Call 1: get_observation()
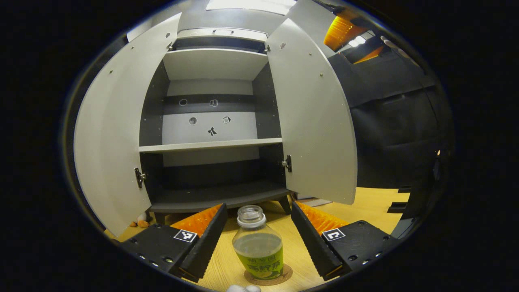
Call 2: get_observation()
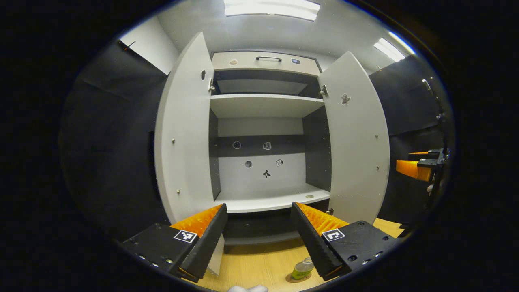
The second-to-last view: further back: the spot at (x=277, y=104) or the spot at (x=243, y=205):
The spot at (x=277, y=104).
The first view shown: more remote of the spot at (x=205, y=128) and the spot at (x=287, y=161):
The spot at (x=205, y=128).
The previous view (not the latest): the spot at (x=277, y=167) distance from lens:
18 inches.
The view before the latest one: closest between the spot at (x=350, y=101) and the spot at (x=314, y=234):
The spot at (x=314, y=234).
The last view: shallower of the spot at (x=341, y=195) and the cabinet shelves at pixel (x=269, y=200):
The spot at (x=341, y=195).
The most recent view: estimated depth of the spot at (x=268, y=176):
26 inches.
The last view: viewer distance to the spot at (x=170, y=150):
7 inches.
